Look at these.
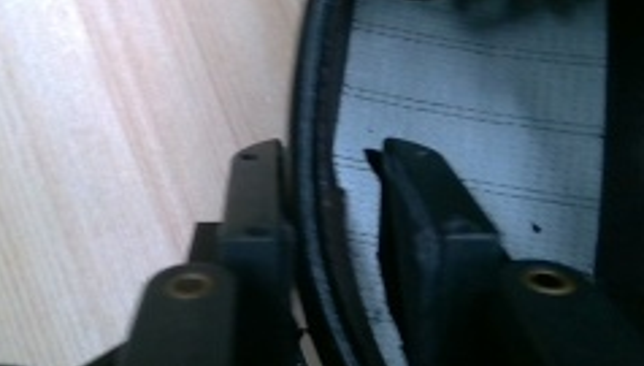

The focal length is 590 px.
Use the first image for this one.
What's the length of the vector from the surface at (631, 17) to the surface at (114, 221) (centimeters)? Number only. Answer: 15.7
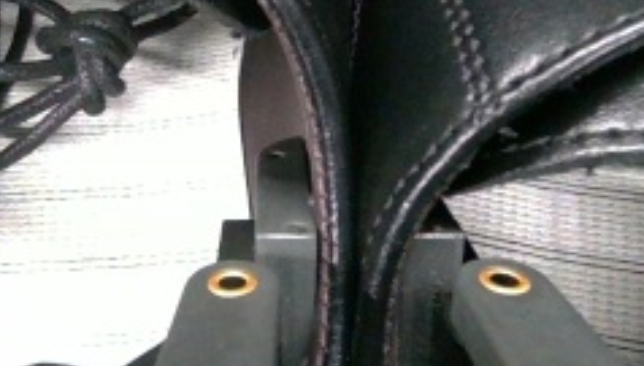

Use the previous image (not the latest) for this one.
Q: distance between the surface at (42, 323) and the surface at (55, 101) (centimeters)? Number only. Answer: 6.3
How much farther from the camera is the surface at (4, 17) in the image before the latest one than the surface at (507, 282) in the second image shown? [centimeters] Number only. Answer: 8.3
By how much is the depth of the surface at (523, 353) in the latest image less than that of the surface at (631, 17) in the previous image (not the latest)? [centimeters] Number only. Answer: 10.6
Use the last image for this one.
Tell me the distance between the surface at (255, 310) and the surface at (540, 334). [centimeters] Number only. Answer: 3.1
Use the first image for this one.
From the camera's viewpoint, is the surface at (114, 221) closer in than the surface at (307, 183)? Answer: No.
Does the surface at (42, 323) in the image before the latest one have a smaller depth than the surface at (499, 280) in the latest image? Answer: No.
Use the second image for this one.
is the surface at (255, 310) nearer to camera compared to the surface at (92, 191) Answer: Yes.
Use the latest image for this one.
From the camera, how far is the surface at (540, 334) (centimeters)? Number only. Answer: 6.6
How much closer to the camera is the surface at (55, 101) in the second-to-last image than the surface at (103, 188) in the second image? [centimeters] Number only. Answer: 6.3
